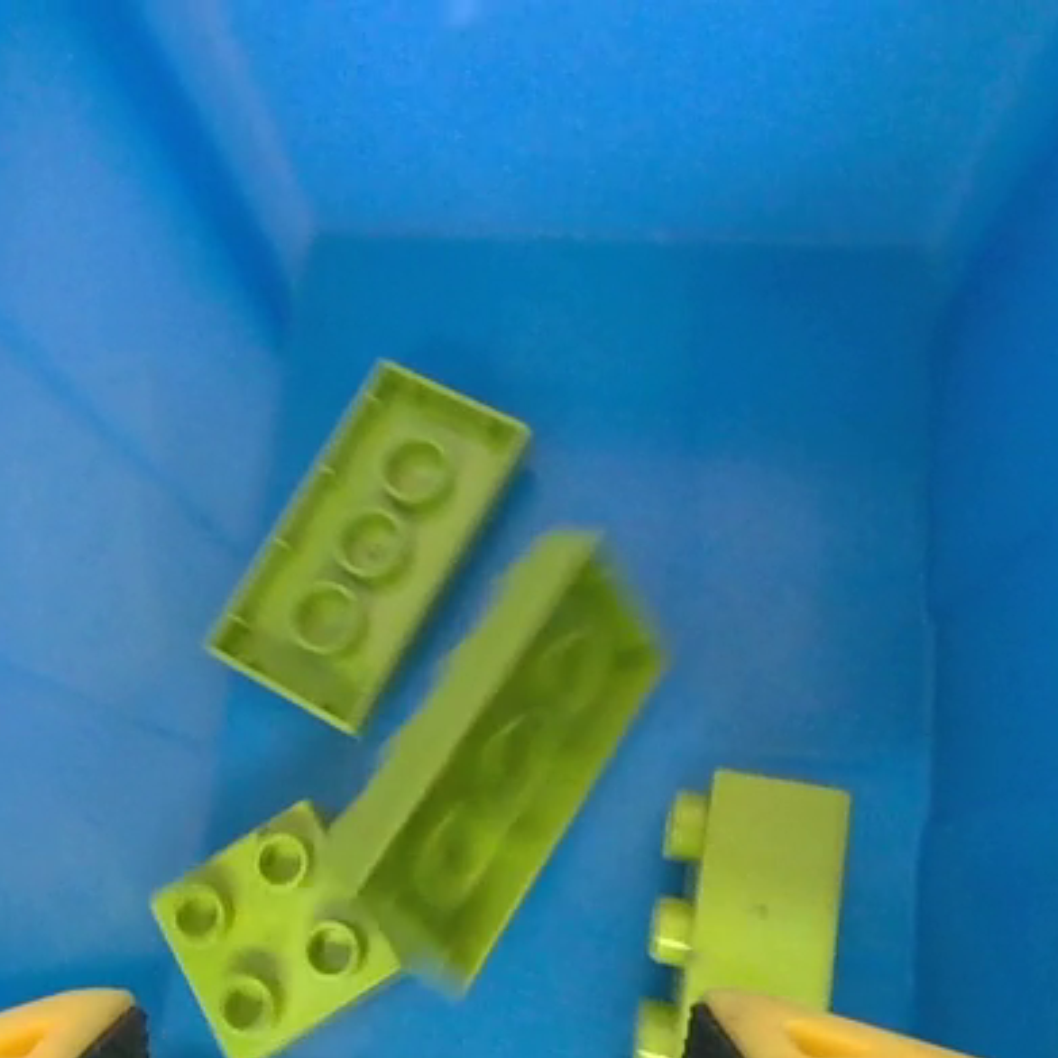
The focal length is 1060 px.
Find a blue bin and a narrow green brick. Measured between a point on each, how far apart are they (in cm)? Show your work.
Blue bin: at (861, 299), depth ≈ 19.9 cm
Narrow green brick: at (326, 615), depth ≈ 19.0 cm
Gap in the image plane ≈ 11.7 cm
Depth gap = 19.9 - 19.0 = 0.9 cm
Distance = sqrt(gap in the image plane^2 + depth gap^2) = sqrt(11.7^2 + 0.9^2) = 11.7 cm
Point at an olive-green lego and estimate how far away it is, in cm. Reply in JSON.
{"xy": [759, 932], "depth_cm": 14.7}
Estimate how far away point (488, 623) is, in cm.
16.2
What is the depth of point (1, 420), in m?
0.134
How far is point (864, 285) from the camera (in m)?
0.200
